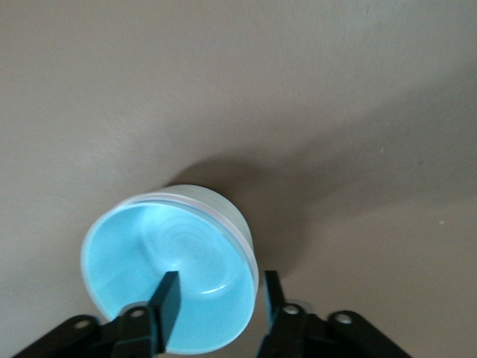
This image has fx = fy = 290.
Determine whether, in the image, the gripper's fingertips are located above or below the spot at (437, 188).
Below
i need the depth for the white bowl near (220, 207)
Around 202 millimeters
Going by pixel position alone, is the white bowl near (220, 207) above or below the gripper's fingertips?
Above
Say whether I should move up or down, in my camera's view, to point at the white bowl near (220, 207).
Up
